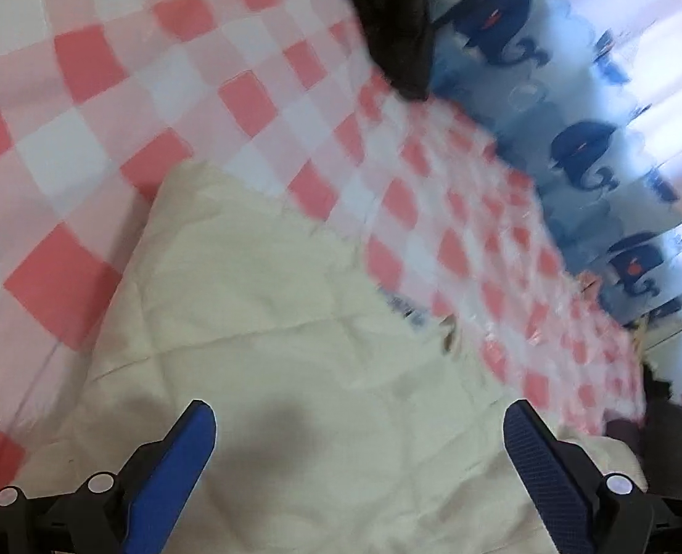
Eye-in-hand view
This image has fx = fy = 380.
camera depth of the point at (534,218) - 28.9 in
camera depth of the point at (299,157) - 13.9 in
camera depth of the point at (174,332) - 6.3 in
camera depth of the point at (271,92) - 12.9 in
